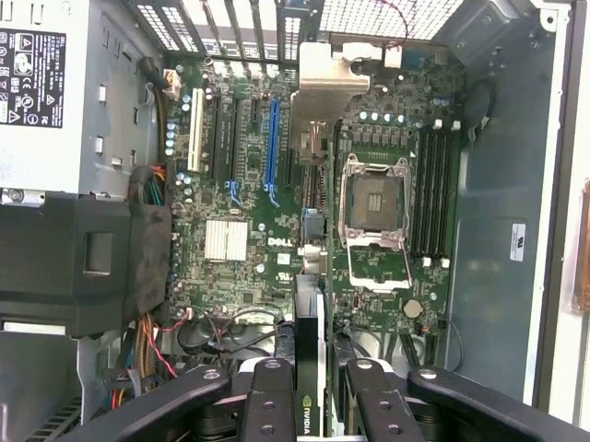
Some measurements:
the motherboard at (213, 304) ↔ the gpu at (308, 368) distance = 28.4 centimetres
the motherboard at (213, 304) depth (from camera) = 39.7 centimetres
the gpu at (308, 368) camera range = 13.1 centimetres
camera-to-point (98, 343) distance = 28.6 centimetres
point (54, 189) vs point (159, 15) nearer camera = Point (54, 189)
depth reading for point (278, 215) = 39.5 centimetres
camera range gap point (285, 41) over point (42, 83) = 9.9 centimetres
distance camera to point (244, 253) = 38.8 centimetres
